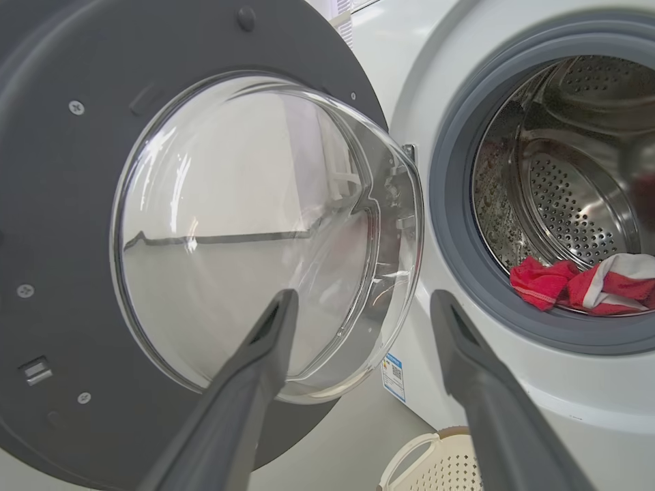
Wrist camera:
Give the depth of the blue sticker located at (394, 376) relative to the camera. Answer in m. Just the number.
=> 0.653
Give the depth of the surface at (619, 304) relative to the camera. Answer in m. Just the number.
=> 0.351
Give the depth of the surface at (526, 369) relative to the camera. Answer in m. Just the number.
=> 0.398
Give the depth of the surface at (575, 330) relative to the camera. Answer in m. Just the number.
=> 0.337
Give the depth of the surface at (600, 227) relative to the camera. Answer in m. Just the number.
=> 0.581
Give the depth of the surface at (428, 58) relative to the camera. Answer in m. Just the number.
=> 0.381
